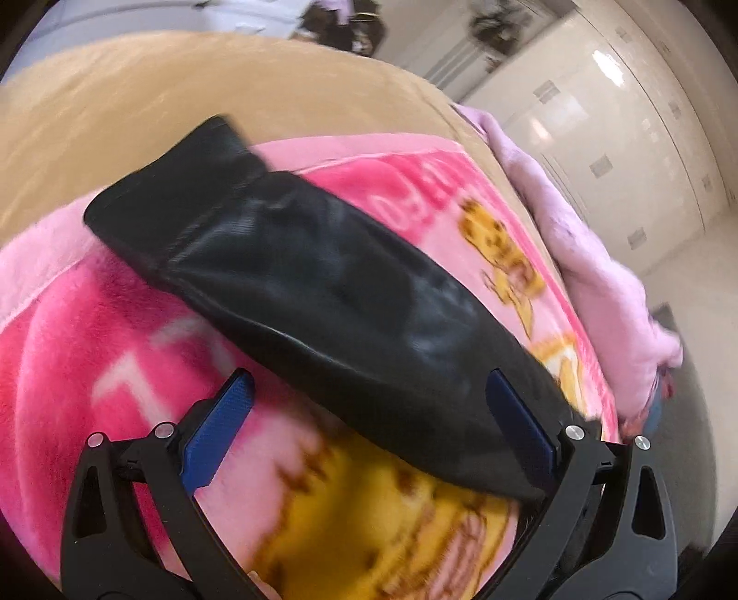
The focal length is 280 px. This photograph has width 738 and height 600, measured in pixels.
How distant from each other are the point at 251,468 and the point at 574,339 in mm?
674

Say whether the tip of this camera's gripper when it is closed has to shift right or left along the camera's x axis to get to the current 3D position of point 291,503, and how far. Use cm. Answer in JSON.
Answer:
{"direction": "left", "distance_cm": 3.4}

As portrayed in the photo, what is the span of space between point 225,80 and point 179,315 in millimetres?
275

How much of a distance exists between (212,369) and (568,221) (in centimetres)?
110.8

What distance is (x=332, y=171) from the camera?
9.07 inches

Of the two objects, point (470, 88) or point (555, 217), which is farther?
point (470, 88)

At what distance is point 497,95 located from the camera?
1787 millimetres

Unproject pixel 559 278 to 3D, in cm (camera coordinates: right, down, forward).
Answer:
(63.8, -5.1, 79.3)

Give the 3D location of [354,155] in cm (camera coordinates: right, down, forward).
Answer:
(-1.4, -14.2, 26.9)

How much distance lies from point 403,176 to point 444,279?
0.154 m

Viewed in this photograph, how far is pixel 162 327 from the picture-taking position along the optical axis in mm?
101

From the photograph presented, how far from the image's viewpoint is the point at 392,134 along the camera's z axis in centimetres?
36.2

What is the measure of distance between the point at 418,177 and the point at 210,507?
0.360 m

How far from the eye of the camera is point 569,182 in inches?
74.72

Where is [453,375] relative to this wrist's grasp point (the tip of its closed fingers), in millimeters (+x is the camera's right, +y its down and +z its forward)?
(54, 16, 39)

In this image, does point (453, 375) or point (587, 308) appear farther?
point (587, 308)

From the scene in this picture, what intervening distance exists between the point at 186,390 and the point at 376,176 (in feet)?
0.802

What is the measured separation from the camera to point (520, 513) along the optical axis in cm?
18.3

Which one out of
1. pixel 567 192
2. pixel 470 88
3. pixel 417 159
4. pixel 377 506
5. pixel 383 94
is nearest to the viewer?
pixel 377 506

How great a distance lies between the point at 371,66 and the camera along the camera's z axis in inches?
23.26

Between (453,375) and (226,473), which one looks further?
(453,375)

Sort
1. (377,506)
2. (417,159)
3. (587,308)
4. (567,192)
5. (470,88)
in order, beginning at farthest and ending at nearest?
(470,88) > (567,192) > (587,308) > (417,159) > (377,506)

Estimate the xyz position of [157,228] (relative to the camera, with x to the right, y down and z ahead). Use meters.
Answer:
(-0.086, -0.027, 0.091)

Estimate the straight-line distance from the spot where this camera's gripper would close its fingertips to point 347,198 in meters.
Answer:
0.148

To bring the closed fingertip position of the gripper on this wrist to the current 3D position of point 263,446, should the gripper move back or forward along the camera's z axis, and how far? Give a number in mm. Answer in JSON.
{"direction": "back", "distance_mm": 25}

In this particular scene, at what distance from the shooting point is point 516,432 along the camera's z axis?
0.078m

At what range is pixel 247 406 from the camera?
0.103 m
